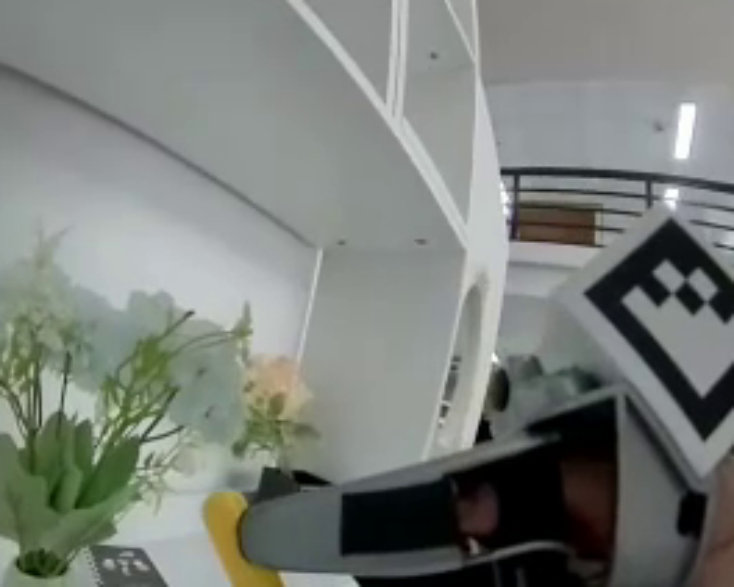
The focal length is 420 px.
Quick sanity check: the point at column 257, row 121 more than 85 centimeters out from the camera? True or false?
False
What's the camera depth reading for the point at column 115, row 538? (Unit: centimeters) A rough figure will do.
37 centimeters
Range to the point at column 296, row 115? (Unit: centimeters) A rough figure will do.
41 centimeters
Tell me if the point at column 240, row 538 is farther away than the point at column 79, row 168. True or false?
False
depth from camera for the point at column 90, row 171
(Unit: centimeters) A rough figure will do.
39 centimeters
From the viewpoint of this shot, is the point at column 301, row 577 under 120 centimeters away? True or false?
True
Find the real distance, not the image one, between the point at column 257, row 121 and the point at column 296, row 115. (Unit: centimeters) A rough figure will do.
4 centimeters
